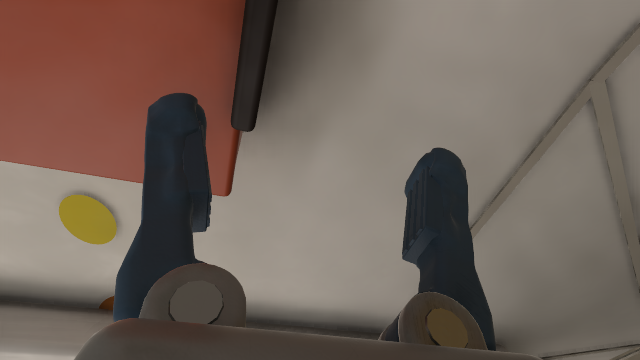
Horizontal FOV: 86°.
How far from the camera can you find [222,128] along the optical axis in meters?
0.151

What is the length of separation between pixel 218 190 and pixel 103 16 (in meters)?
0.087

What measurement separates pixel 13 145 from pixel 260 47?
12.4cm

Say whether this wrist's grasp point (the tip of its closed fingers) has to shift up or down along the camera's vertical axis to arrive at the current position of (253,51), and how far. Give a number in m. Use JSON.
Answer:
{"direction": "up", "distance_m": 0.032}

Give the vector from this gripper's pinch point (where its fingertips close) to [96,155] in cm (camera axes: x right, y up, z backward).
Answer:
(-10.0, -0.1, -3.6)

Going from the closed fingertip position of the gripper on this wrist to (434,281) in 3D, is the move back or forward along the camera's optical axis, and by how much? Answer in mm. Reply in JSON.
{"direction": "back", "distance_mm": 36}

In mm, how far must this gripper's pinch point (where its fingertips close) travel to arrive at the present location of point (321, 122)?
100

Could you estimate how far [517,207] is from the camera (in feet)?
0.922

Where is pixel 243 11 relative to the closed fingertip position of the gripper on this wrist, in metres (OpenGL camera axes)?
(-0.024, 0.046, 0.004)

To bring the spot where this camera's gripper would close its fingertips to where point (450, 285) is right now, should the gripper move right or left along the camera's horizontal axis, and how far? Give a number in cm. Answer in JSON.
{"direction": "right", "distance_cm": 3.3}

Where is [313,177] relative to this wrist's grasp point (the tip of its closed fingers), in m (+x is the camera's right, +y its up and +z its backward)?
(-0.003, -0.010, -0.128)

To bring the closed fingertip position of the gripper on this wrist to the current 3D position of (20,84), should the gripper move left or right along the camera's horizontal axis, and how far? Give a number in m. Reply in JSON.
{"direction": "left", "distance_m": 0.114}

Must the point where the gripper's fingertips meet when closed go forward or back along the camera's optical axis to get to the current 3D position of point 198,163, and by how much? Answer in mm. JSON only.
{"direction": "back", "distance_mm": 33}

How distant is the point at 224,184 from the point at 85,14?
87 mm

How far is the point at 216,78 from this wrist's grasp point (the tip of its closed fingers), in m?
0.049

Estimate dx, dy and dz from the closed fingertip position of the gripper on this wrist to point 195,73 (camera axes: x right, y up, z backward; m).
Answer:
(-0.046, 0.029, -0.011)

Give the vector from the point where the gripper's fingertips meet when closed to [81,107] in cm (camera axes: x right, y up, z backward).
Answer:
(-9.5, 1.8, -1.9)

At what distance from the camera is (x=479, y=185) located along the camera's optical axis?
26.2 cm

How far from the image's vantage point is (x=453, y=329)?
0.072 m

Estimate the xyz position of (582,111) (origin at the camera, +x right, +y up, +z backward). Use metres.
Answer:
(0.167, 0.044, -0.221)
